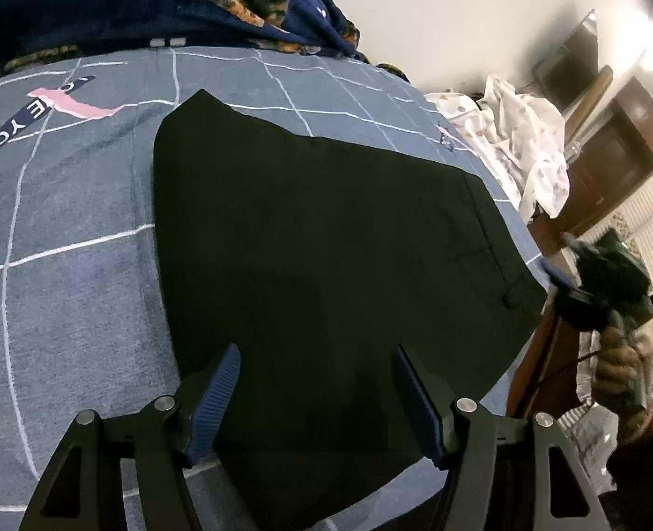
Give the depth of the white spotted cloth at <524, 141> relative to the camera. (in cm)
76.0 cm
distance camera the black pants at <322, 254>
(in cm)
17.2 cm
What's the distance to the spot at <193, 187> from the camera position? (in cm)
15.3 cm
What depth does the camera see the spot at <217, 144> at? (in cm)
17.3 cm
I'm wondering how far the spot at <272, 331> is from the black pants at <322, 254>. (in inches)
2.3 in
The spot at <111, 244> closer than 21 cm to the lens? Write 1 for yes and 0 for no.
1
